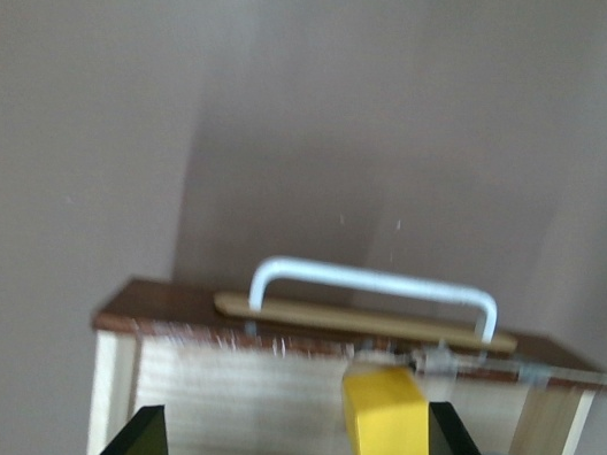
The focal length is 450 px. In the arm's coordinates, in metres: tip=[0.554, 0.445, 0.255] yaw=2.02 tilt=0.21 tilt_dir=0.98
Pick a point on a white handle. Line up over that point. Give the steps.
White handle: pixel (281, 265)
Going straight down, the gripper lands at: (283, 234)
Gap right in the picture ≈ -0.003 m
Gap up in the picture ≈ 0.017 m (as if seen from straight overhead; perspective puts the point's pixel below the landing spot)
Picture right, in the arm's axes = (cos(yaw), sin(yaw)) = (cos(2.02), sin(2.02)) = (-0.434, 0.901)
Picture up, in the arm's axes = (-sin(yaw), cos(yaw)) = (-0.901, -0.434)
Move = gap right × picture right + gap up × picture up = -0.003 × (-0.434, 0.901) + 0.017 × (-0.901, -0.434) = (-0.014, -0.010) m
Goal = tip + move = (0.554, 0.445) + (-0.014, -0.010) = (0.540, 0.435) m
Distance to move = √((-0.014)² + (-0.010)²) = 0.017 m
Lined up already (within 0.02 m)? 0.017 < 0.02, so yes
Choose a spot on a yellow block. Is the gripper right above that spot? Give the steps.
Yellow block: pixel (385, 406)
Going straight down, the gripper lands at: (283, 234)
Gap right in the picture ≈ 0.058 m
Gap up in the picture ≈ -0.073 m
Picture right, in the arm's axes = (cos(yaw), sin(yaw)) = (cos(2.02), sin(2.02)) = (-0.434, 0.901)
Picture up, in the arm's axes = (-sin(yaw), cos(yaw)) = (-0.901, -0.434)
Move = gap right × picture right + gap up × picture up = 0.058 × (-0.434, 0.901) + (-0.073) × (-0.901, -0.434) = (0.041, 0.084) m
Goal = tip + move = (0.554, 0.445) + (0.041, 0.084) = (0.595, 0.529) m
Distance to move = √(0.041² + 0.084²) = 0.093 m
Lined up (within 0.02 m)? 0.093 ≥ 0.02, so no
